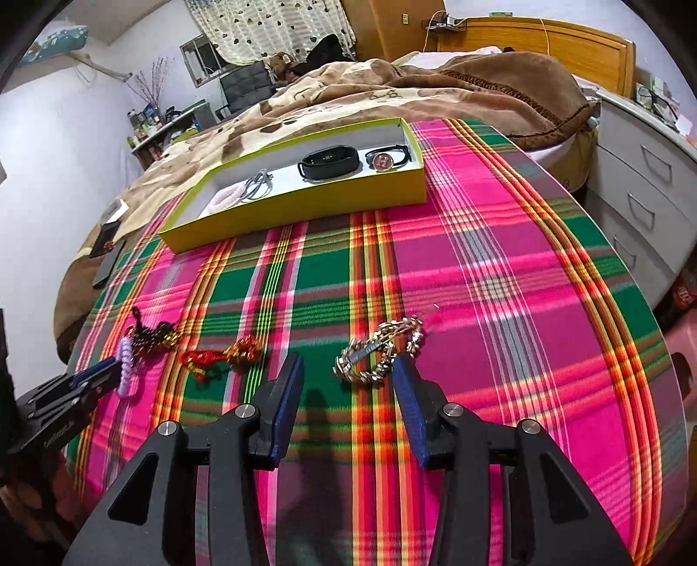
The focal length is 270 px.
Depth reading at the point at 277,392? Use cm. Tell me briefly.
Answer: About 9.0 cm.
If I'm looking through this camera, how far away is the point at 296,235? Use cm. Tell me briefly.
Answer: Estimated at 21.9 cm.
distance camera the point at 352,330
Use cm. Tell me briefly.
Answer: Depth: 14.8 cm.
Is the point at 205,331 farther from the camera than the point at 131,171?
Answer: No.
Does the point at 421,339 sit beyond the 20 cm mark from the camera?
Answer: No.
